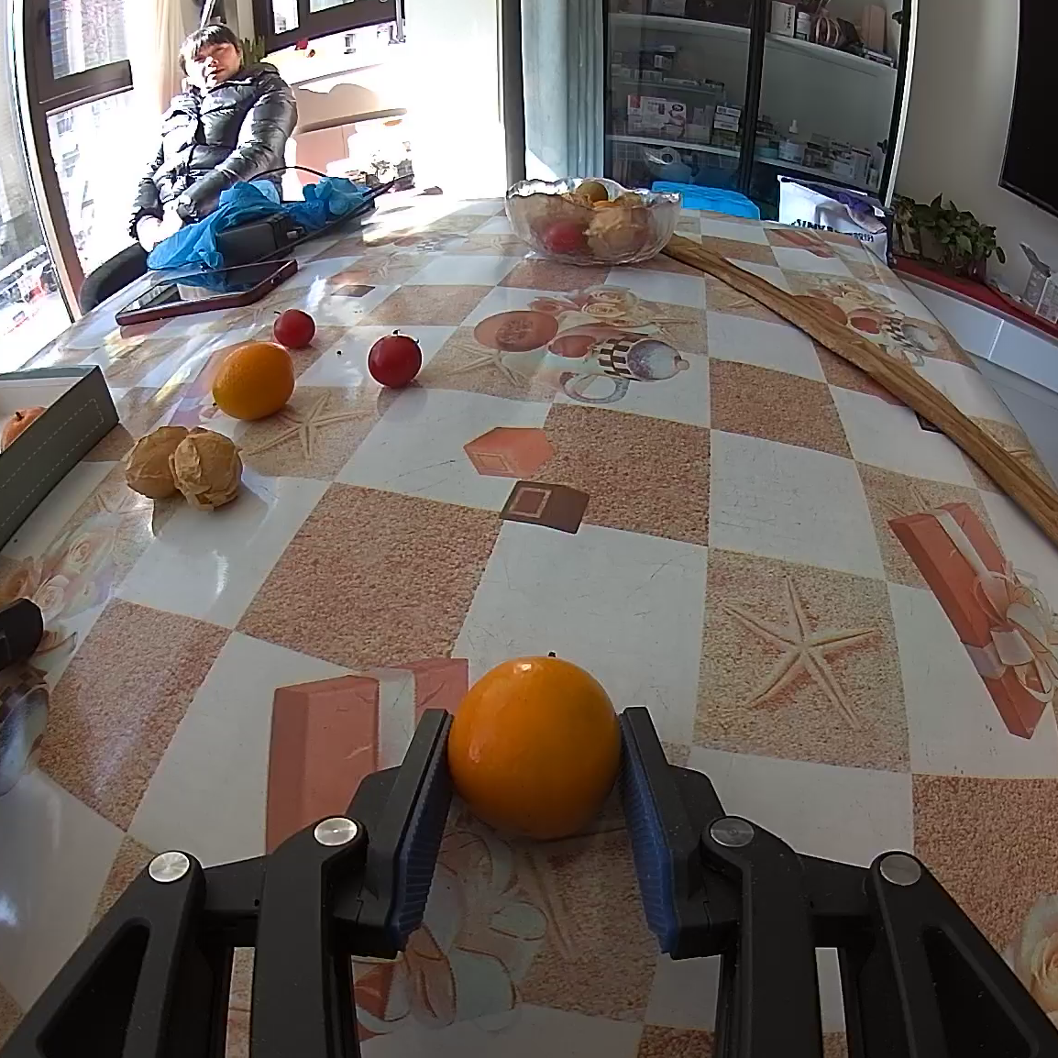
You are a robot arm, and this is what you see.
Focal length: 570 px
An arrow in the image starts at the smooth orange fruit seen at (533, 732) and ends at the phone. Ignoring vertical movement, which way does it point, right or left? Left.
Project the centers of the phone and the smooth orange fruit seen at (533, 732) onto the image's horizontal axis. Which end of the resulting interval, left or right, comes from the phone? Left.
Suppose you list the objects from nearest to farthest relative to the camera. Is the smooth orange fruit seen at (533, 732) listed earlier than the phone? Yes.
